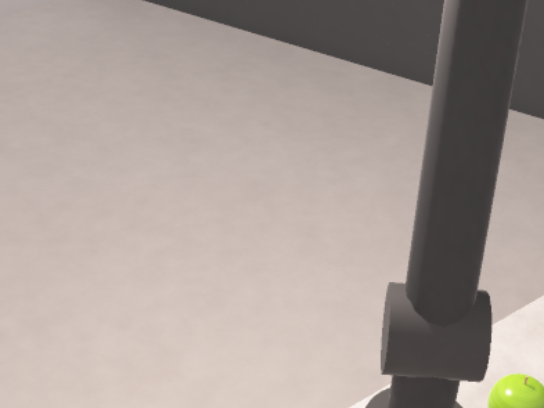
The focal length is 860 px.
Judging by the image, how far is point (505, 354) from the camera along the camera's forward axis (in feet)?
3.199

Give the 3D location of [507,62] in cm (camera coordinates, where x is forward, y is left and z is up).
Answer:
(64.3, -18.0, 10.8)

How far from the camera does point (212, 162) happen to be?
284.0 centimetres

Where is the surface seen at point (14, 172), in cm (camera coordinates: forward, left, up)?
(273.8, 76.9, 9.8)

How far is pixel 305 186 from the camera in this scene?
2.742 metres

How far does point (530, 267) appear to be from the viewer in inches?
95.16

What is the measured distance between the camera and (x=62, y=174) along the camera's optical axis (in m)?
2.737

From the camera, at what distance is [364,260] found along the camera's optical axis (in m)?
2.419

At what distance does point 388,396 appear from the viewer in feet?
2.851

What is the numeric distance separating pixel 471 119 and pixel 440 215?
3.42 inches

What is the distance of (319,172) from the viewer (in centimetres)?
281.8

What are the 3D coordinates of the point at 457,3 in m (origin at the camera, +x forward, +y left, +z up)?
(0.632, -0.138, 0.151)

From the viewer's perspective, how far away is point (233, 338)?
2136 mm
